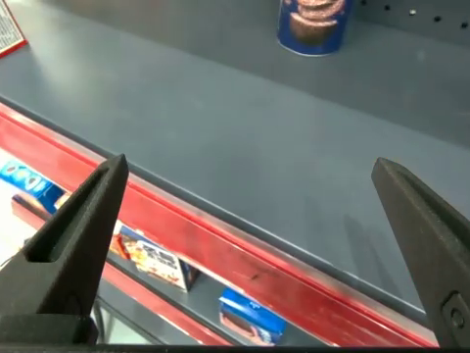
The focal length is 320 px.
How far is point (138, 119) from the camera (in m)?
0.26
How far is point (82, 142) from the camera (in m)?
0.24
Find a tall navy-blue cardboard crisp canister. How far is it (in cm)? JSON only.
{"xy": [312, 19], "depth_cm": 28.7}
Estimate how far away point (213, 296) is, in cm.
56.5
